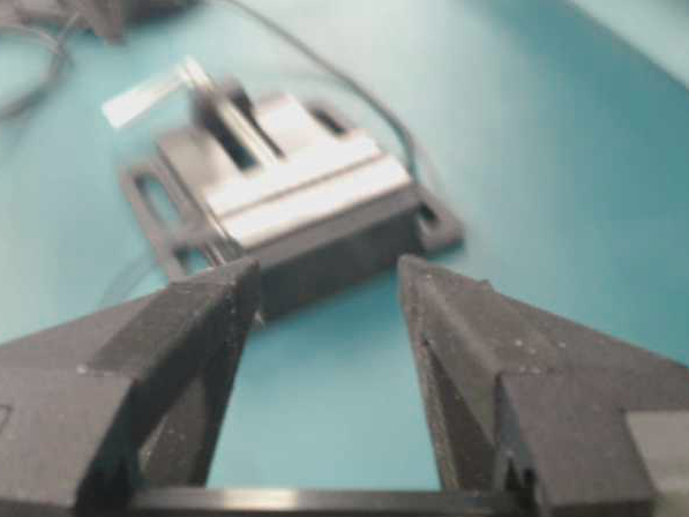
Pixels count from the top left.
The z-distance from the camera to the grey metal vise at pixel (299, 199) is 39.8 centimeters.
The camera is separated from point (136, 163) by 52.6 centimeters.
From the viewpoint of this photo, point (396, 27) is 66.4 centimeters away.
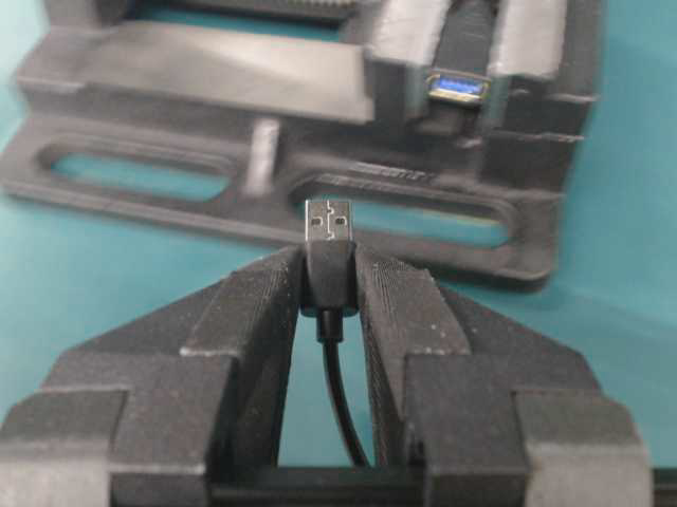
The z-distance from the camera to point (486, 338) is 9.6 centimeters.
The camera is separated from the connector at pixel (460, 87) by 19.1 centimeters.
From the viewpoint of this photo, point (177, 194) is 23.7 centimeters away.
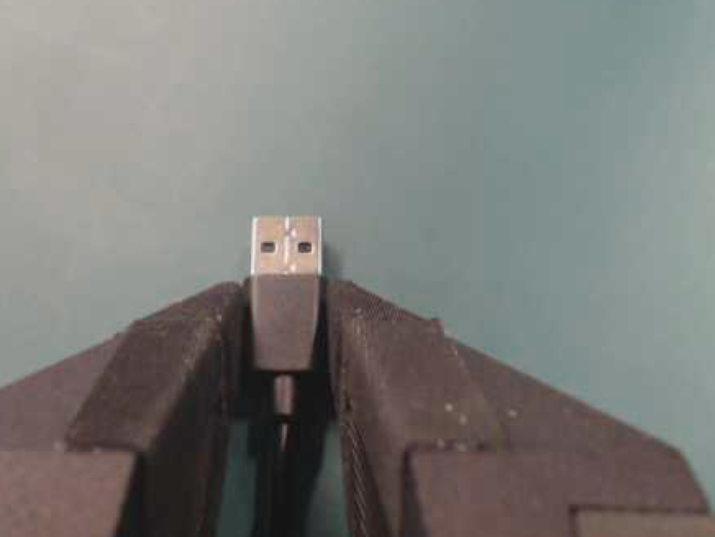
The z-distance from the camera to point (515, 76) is 17.3 centimeters.
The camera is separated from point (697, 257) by 16.2 centimeters.
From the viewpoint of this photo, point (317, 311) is 16.1 centimeters away.
